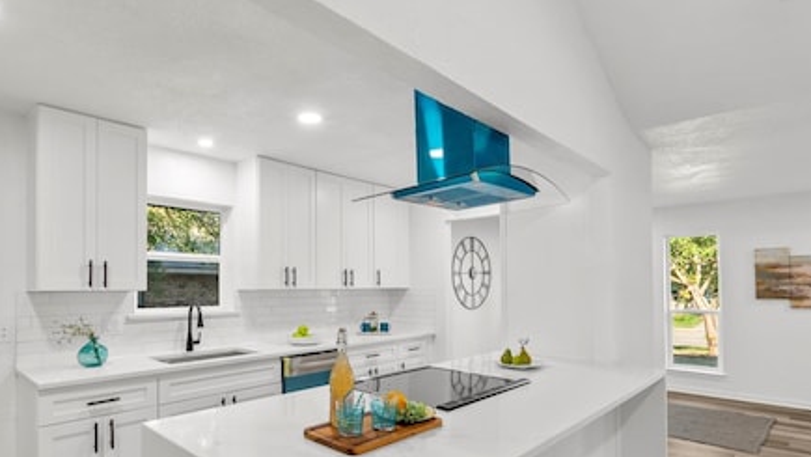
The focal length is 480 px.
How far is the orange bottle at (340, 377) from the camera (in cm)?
148.6
